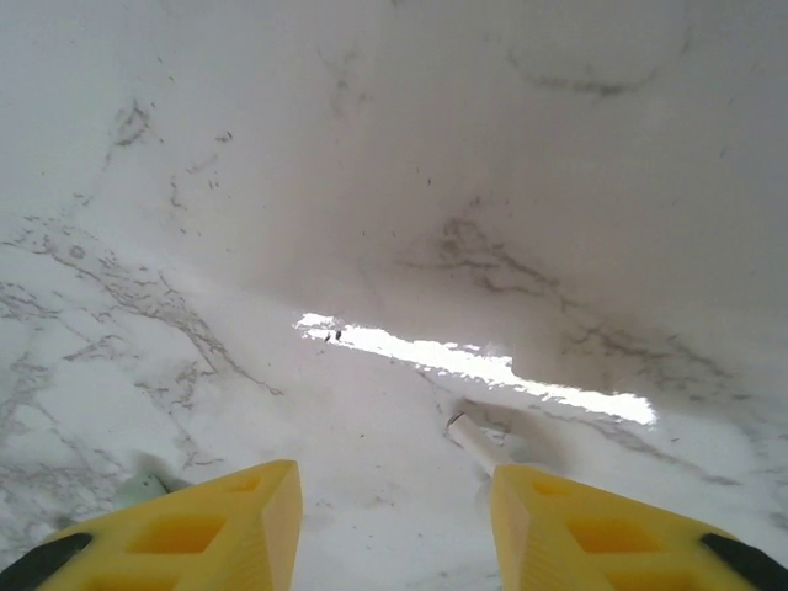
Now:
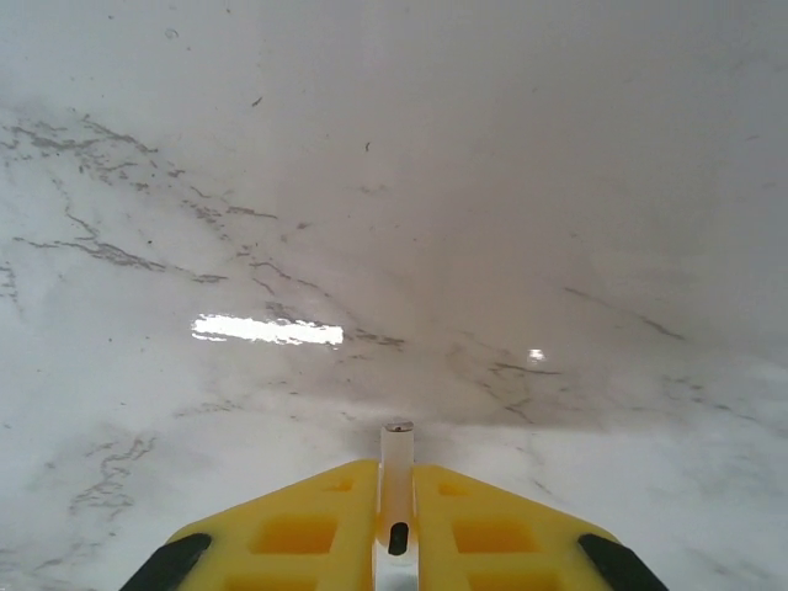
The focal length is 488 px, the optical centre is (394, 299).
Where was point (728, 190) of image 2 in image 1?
out of view
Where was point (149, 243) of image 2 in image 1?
[674, 441]
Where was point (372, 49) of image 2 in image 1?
out of view
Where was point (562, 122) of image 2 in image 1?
out of view
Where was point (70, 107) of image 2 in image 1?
[662, 327]
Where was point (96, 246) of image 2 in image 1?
[614, 431]
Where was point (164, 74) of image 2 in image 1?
[783, 324]
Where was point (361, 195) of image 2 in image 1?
out of view
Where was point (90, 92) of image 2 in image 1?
[691, 320]
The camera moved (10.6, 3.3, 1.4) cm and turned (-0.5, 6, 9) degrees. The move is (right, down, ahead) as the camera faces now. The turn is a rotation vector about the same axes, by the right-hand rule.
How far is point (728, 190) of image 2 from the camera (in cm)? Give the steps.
Match in image 1: out of view, so can't triangulate
Estimated depth: about 8.1 cm
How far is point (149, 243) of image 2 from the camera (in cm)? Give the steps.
Match in image 1: (674, 441)
Lens distortion: small
With the camera's turn undone = (674, 441) rotated by (0.5, -6, -9) degrees = (626, 390)
Shift in x = 626 - 149 = 477 px
Pixels from centre = 626 - 394 = 232 px
Depth = (focal length * move right - pixels from centre * move ahead) / shift = (488 * 10.6 - 232 * 1.4) / 477 = (5172.8 - 324.8) / 477 = 4848 / 477 = 10.2 cm
